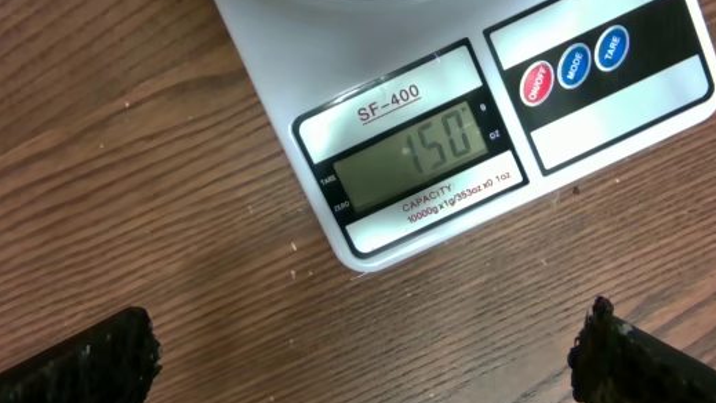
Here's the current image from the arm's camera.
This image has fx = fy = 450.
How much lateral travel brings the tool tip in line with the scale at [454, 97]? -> 2.8 cm to the right
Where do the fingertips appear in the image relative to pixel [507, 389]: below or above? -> above
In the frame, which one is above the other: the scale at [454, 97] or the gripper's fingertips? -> the scale at [454, 97]
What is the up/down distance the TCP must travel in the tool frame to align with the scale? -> 2.8 cm up
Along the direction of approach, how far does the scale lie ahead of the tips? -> 8.2 cm
